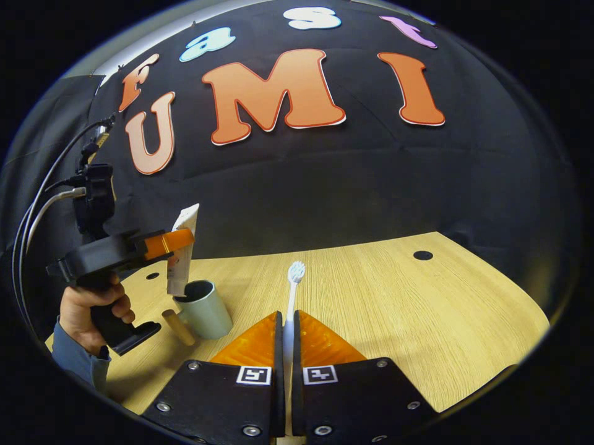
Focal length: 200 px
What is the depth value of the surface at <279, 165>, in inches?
It's 18.6 inches away.
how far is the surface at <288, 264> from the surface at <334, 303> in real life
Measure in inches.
Somewhere around 7.5 inches.
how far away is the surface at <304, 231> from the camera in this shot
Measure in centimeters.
Approximately 53.0 centimeters.
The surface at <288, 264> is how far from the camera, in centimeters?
I'd say 47.5 centimeters.
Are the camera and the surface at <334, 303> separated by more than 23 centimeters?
yes
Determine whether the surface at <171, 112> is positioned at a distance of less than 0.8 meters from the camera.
yes
